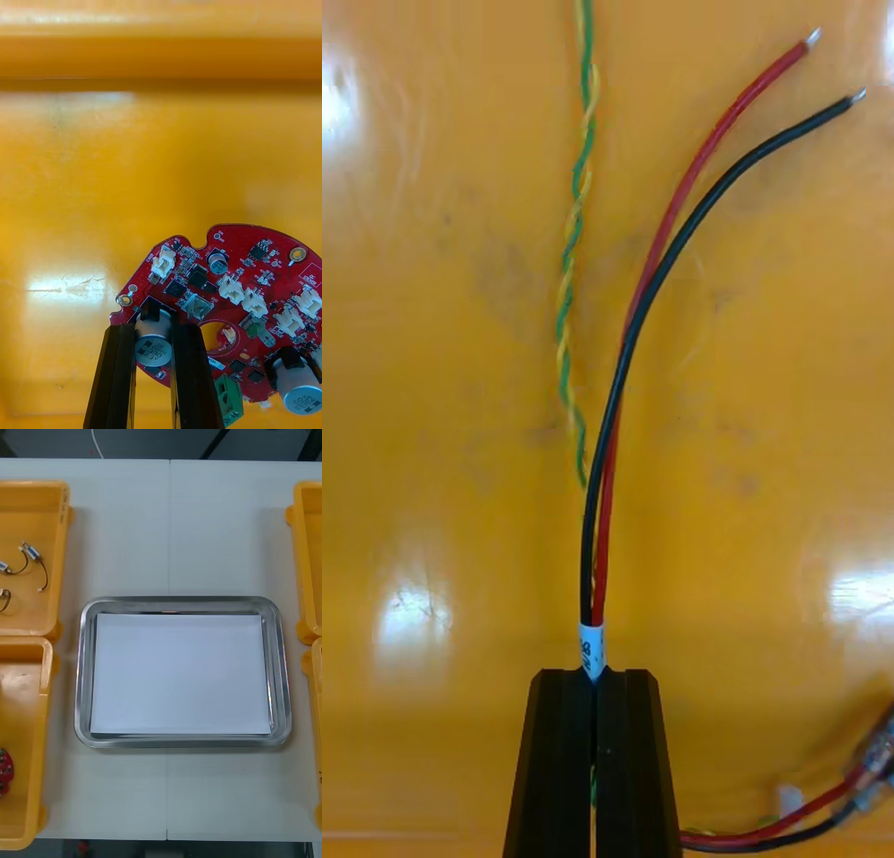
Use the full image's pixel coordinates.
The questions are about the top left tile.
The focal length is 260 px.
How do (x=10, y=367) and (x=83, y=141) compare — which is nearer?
(x=83, y=141)

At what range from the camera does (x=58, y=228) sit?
0.165 metres

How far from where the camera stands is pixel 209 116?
143 mm

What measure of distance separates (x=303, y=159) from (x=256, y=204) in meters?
0.037

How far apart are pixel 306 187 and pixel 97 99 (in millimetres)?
131

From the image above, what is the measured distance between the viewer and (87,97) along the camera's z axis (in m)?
0.138

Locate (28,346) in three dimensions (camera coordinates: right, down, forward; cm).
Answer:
(-9.7, 10.7, 20.0)

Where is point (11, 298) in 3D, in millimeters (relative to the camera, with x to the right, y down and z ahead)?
(-100, 64, 184)

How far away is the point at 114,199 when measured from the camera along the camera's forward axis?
159mm

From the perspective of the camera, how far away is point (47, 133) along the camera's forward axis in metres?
0.144

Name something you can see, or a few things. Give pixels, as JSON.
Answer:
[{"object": "board", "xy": [234, 295]}]

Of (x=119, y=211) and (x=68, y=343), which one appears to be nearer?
(x=119, y=211)

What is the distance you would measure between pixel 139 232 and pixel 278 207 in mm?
87

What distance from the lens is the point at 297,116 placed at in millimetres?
144

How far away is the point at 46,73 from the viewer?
12.8 cm

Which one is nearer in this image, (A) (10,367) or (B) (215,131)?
(B) (215,131)

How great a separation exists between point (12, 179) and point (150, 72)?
0.098m

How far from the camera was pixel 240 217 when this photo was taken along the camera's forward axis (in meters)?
0.165
